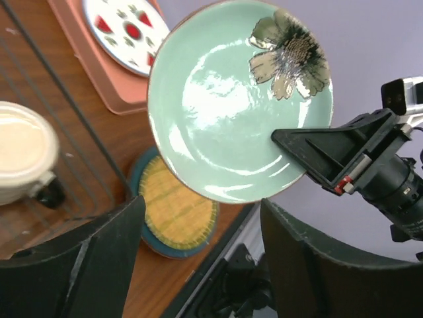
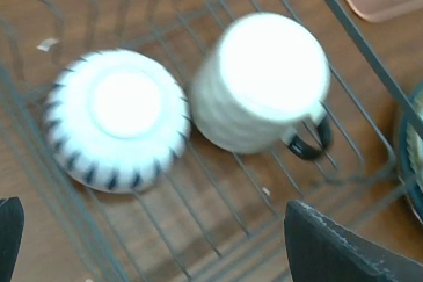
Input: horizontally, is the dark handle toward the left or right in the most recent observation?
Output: right
